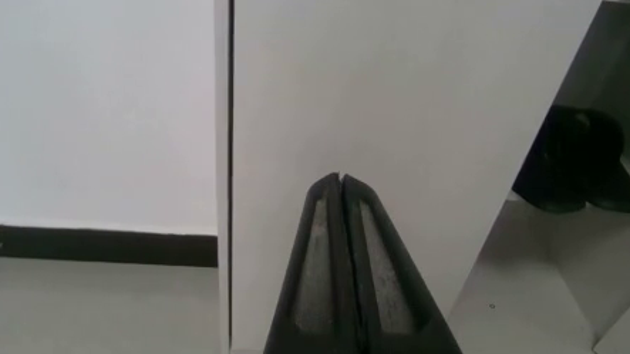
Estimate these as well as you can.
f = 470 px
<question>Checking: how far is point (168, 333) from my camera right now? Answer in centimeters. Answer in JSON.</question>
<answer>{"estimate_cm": 63.1}</answer>
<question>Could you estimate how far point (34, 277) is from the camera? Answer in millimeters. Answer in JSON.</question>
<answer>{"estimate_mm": 671}</answer>
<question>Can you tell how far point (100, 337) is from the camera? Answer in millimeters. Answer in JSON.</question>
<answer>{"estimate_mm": 612}</answer>
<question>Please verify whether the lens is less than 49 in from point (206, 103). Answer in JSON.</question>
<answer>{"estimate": true}</answer>
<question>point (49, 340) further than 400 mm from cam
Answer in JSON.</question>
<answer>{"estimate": true}</answer>
